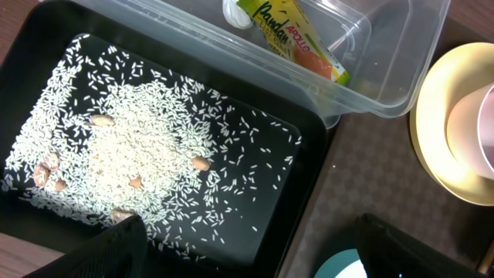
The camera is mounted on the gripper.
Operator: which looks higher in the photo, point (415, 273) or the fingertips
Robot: The fingertips
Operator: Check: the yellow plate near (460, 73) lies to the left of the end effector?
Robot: Nope
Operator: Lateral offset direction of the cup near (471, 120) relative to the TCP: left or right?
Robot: Right
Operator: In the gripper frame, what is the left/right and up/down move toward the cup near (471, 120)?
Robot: Right by 22.9 cm, down by 2.3 cm
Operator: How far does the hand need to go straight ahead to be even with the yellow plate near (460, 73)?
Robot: 22.9 cm
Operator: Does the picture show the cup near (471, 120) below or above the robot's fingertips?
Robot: Above
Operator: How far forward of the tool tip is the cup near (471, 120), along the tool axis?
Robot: 16.7 cm
